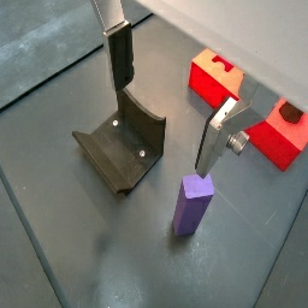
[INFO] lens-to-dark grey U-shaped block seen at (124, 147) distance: 343 mm
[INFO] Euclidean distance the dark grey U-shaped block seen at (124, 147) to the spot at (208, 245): 186 mm
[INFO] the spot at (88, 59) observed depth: 466 mm
